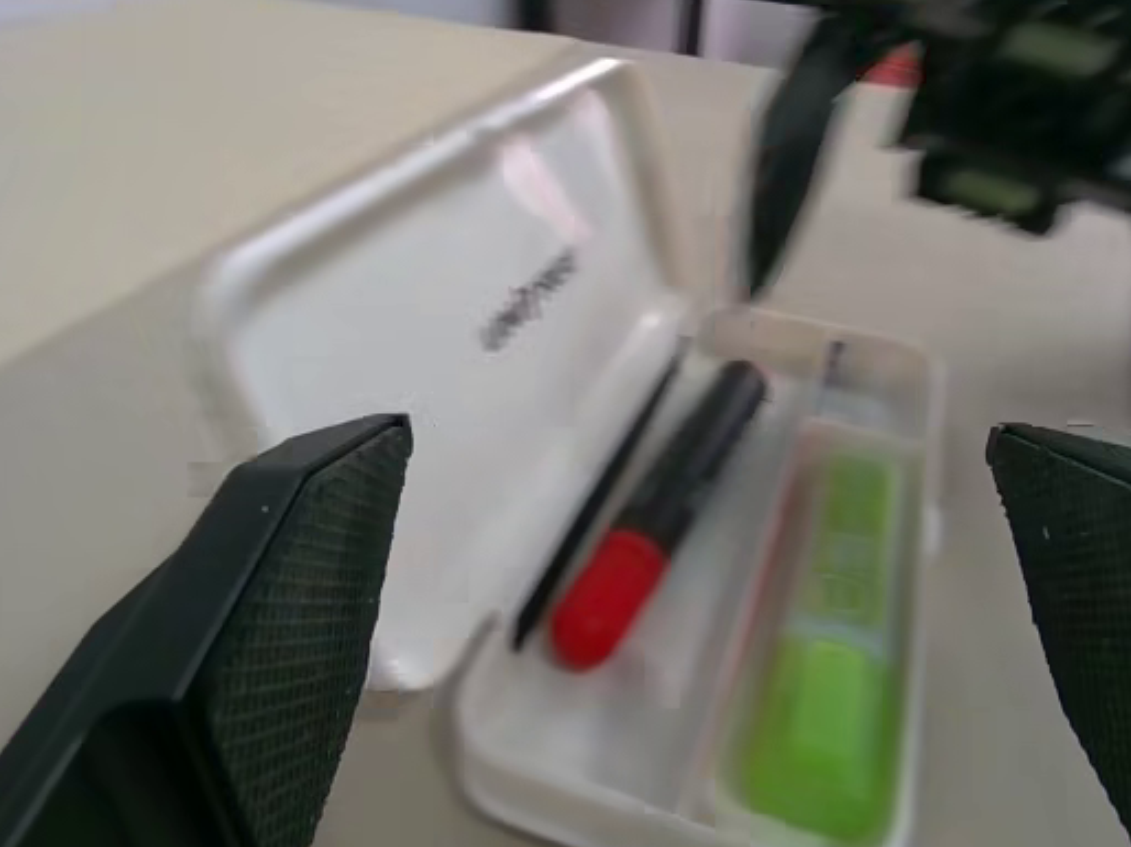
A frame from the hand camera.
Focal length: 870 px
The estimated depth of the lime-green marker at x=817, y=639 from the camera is 0.203 meters.
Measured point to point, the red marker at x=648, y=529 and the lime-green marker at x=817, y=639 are 0.050 meters apart.
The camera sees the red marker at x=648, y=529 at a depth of 0.223 meters.
